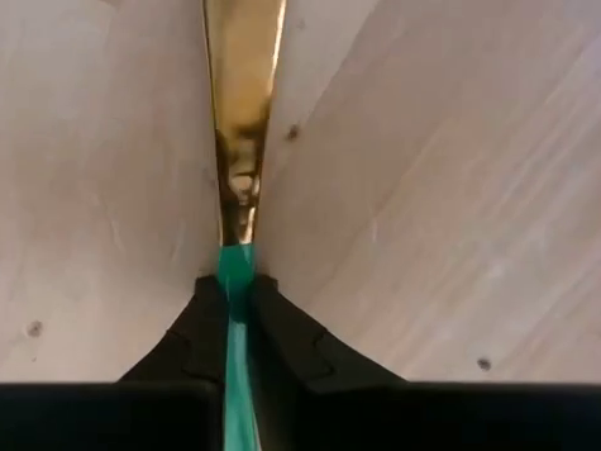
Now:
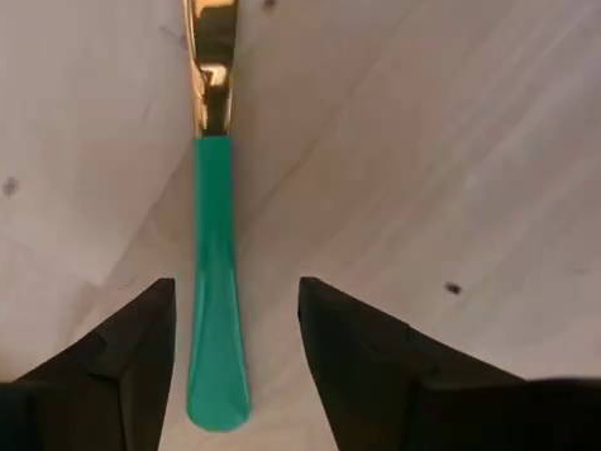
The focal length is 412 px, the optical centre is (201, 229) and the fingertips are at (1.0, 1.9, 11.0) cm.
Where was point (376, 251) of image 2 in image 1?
[412, 337]
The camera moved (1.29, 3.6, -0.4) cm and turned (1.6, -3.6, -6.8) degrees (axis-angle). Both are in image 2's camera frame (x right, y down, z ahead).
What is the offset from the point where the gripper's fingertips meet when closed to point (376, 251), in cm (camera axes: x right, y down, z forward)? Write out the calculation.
In image 1: (412, 337)
Lens distortion: small
With the camera's turn undone = (412, 337) rotated by (-1.6, 3.6, 6.8) degrees = (432, 380)
Shift in y = 380 - 251 = 129 px
Pixels from centre = 380 - 229 = 151 px
Depth = (focal length * move down - pixels from centre * move ahead) / shift = (412 * 3.6 - 151 * (-0.4)) / 129 = (1483.2 - (-60.4)) / 129 = 1543.6 / 129 = 12.0 cm
Right of the camera = (x - centre x) * depth / focal length = (376 - 201) * 12.0 / 412 = 5.1 cm
Down from the camera = (y - centre y) * depth / focal length = (251 - 229) * 12.0 / 412 = 0.6 cm
From the fingertips = (right, down, depth) - fingertips = (5.1, 0.6, 12.0) - (1.0, 1.9, 11.0) = (4.1, -1.3, 1.0) cm
If I closed now, would that point be between the fingertips? maybe
